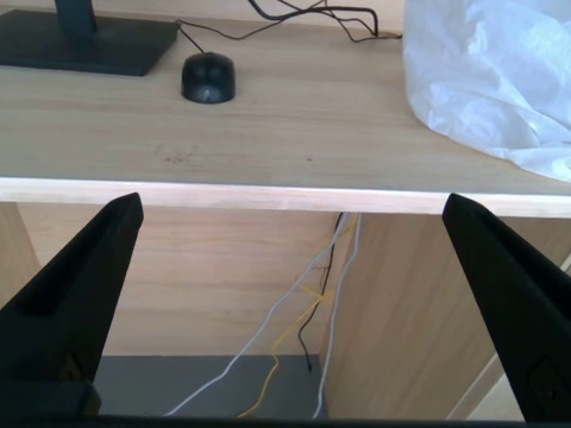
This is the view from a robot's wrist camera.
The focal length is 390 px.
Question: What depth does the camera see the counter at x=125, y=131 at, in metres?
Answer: Its depth is about 0.308 m.

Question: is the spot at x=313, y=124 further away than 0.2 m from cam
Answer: Yes.

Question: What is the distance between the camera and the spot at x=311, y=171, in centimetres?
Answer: Close to 27.9 cm.

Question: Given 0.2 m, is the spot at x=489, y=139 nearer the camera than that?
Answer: No.

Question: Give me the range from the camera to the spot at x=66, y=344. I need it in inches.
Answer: 3.0 in or so.

